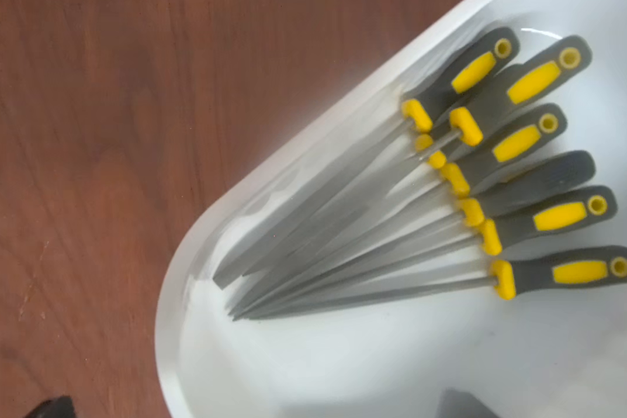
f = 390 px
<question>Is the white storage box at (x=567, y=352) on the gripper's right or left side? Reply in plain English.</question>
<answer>With respect to the fingers, the white storage box at (x=567, y=352) is located on the right.</answer>
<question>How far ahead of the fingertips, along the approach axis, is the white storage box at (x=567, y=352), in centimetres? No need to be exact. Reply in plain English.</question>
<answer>For the fingertips to be even with the white storage box at (x=567, y=352), the arm must advance 7 centimetres.</answer>
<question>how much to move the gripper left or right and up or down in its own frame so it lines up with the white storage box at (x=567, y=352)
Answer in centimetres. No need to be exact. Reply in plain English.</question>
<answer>The in-plane displacement from the gripper axis to the white storage box at (x=567, y=352) amounts to 15 centimetres to the right and 7 centimetres down.</answer>
